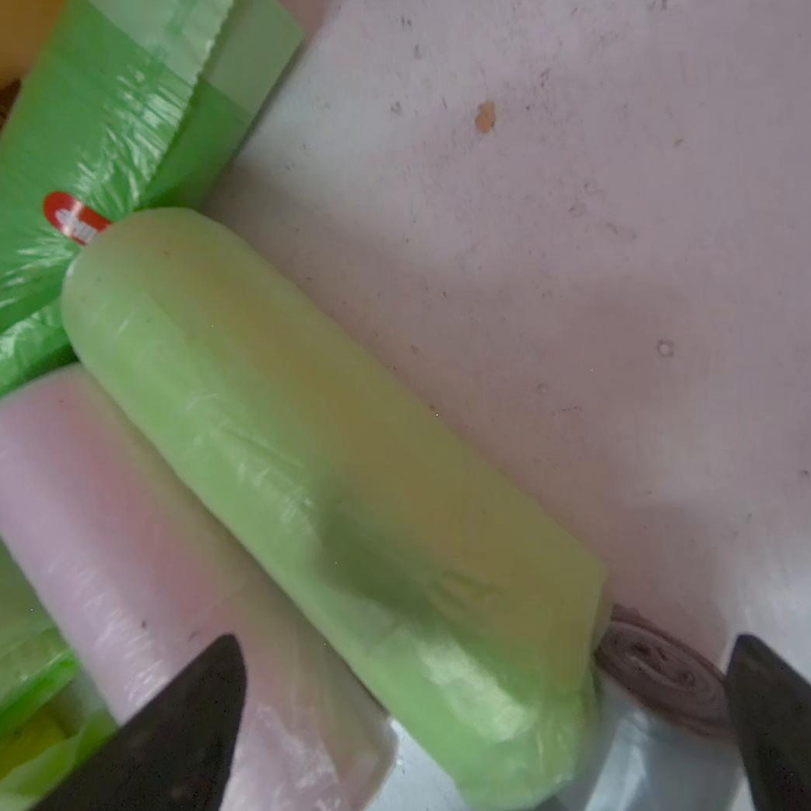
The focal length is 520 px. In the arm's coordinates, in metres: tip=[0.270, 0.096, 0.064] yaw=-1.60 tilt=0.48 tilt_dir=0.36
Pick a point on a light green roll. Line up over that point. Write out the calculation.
Light green roll: at (429, 567)
Where the gripper would land: (500, 630)
Offset right in the image ~ -0.015 m
Offset up in the image ~ 0.011 m
Image right, in the arm's axes = (cos(yaw), sin(yaw)) = (cos(-1.60), sin(-1.60)) = (-0.029, -1.000)
Image up, in the arm's axes = (-sin(yaw), cos(yaw)) = (1.000, -0.029)
Move = offset right * image right + offset up * image up = -0.015 * (-0.029, -1.000) + 0.011 * (1.000, -0.029) = (0.011, 0.015) m
Target = tip + move = (0.270, 0.096) + (0.011, 0.015) = (0.281, 0.111) m
Length of the move = sqrt(0.011**2 + 0.015**2) = 0.019 m
Already lined up (within 0.02 m)? 0.019 < 0.02, so yes
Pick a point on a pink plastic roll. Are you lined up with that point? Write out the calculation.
Pink plastic roll: at (143, 577)
Where the gripper would land: (500, 630)
Offset right in the image ~ -0.088 m
Offset up in the image ~ 0.001 m
Image right, in the arm's axes = (cos(yaw), sin(yaw)) = (cos(-1.60), sin(-1.60)) = (-0.029, -1.000)
Image up, in the arm's axes = (-sin(yaw), cos(yaw)) = (1.000, -0.029)
Move = offset right * image right + offset up * image up = -0.088 * (-0.029, -1.000) + 0.001 * (1.000, -0.029) = (0.004, 0.088) m
Target = tip + move = (0.270, 0.096) + (0.004, 0.088) = (0.274, 0.184) m
Length of the move = sqrt(0.004**2 + 0.088**2) = 0.088 m
Lined up (within 0.02 m)? 0.088 >= 0.02, so no
